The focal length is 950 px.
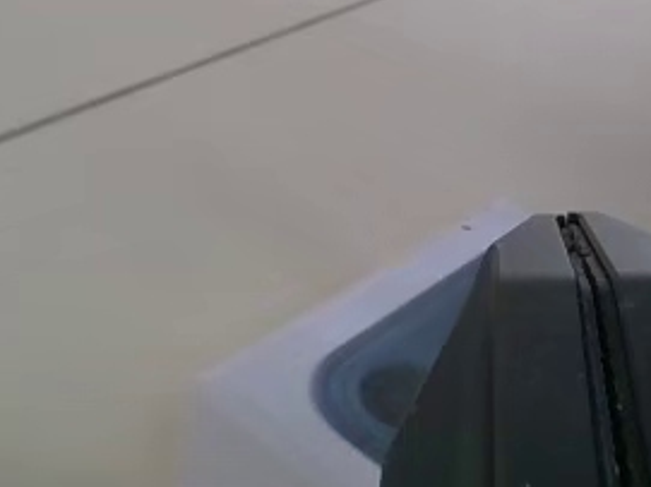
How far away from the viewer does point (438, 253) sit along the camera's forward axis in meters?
0.185

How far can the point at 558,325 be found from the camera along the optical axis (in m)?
0.072

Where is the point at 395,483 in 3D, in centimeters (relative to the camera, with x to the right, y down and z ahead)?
(0.5, 1.7, 6.9)

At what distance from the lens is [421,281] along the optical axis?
6.88 inches

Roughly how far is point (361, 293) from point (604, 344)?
0.101m

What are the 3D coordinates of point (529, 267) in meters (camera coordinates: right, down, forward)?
(0.018, 0.002, 0.080)

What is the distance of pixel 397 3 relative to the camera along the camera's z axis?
0.347m

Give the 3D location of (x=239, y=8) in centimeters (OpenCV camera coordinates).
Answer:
(-2.8, -7.8, 31.6)

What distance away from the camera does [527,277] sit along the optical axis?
79 mm

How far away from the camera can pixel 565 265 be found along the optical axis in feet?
0.264

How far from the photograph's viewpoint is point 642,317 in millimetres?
72

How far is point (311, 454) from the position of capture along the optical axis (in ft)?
0.470

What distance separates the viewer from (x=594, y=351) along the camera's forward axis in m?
0.069
